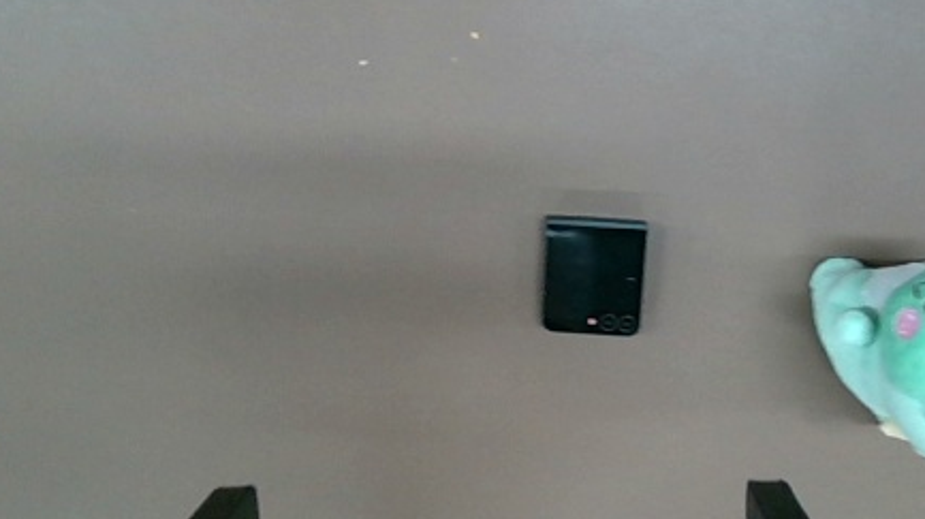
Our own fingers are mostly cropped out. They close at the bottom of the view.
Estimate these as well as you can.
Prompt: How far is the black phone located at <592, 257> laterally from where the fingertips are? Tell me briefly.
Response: About 39 millimetres to the right.

